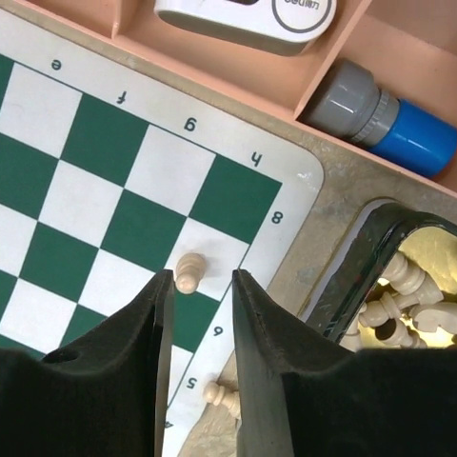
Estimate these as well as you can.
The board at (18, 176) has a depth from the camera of 22.0 cm.
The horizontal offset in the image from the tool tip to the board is 9.9 cm to the left.
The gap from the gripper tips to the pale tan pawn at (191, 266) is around 7.2 cm.
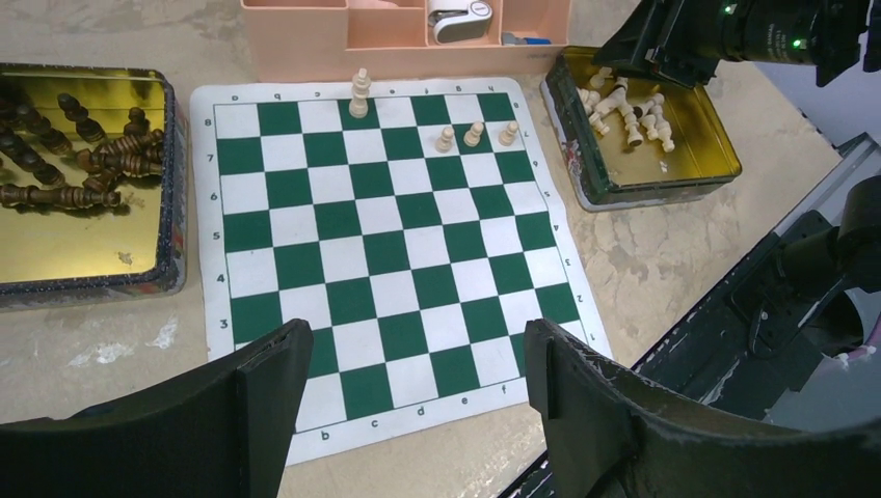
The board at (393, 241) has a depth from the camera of 39.8 cm.
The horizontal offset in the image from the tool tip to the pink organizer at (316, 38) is 10.7 cm to the left.
